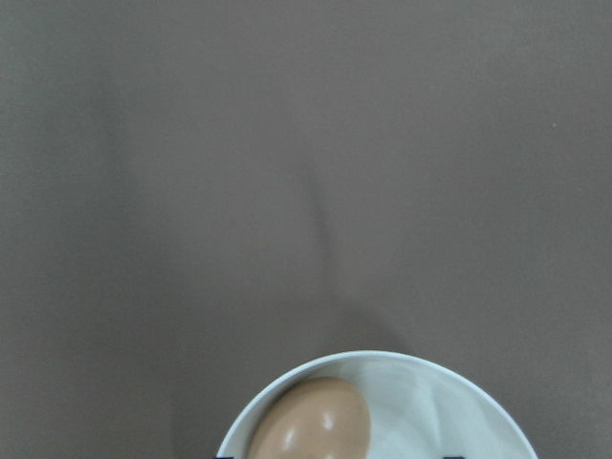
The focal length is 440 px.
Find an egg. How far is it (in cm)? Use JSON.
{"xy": [312, 421], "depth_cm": 16.2}
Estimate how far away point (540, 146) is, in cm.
20.6
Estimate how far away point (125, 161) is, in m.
0.223
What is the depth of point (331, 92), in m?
0.217
